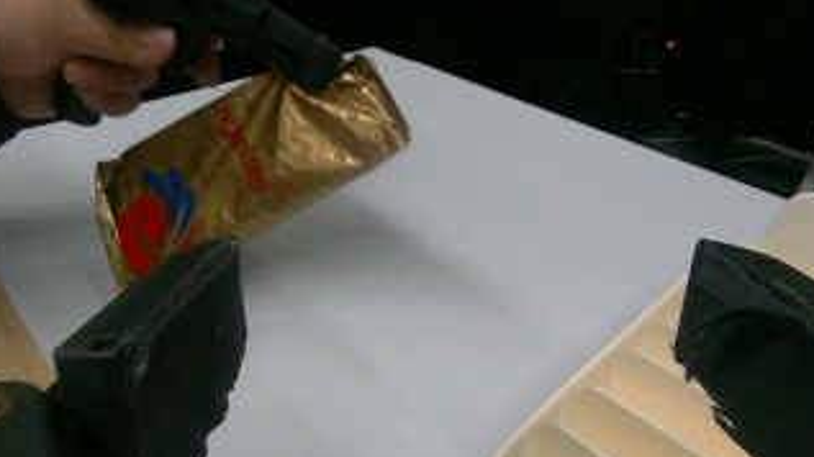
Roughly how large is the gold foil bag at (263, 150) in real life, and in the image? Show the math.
Real size ≈ 18.0 cm
Opposite edges: (104, 240), (384, 83)
Apparent size = √((384 - 104)² + (240 - 83)²) = 321 px
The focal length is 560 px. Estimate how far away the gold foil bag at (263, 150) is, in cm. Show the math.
Depth = focal length × real size / apparent size = 560 × 18.0 / 321 = 31.4 cm
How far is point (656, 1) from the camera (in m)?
1.82
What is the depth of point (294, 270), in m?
0.36
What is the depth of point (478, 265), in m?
0.37
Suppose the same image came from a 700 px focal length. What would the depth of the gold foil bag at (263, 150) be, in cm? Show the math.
Depth = focal length × real size / apparent size = 700 × 18.0 / 321 = 39.3 cm
